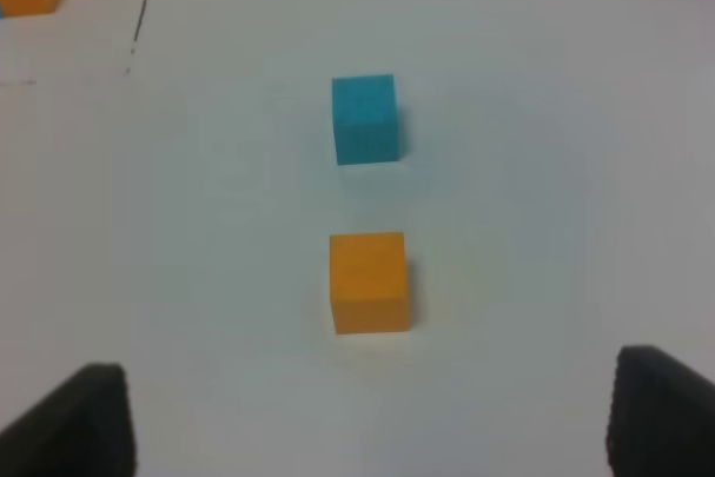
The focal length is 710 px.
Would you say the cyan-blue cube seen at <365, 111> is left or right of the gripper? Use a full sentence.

To reach the cyan-blue cube seen at <365, 111>, the hand has to go right.

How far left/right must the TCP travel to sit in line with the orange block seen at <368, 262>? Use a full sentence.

The horizontal offset in the image from the tool tip to the orange block seen at <368, 262> is 0.013 meters right.

